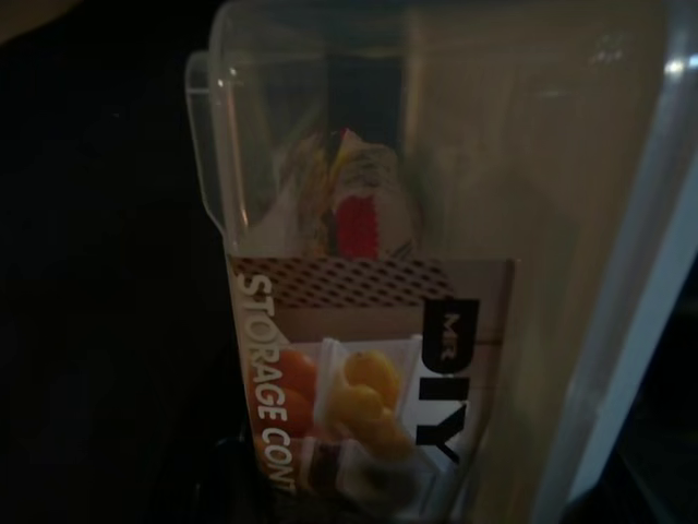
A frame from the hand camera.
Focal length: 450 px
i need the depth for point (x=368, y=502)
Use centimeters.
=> Around 6.5 centimeters
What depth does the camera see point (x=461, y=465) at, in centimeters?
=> Around 6.4 centimeters
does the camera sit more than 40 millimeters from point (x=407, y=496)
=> Yes
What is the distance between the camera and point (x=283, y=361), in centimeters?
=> Around 6.1 centimeters
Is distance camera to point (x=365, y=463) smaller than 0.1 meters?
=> Yes
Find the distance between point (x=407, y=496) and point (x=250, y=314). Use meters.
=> Around 0.035 meters
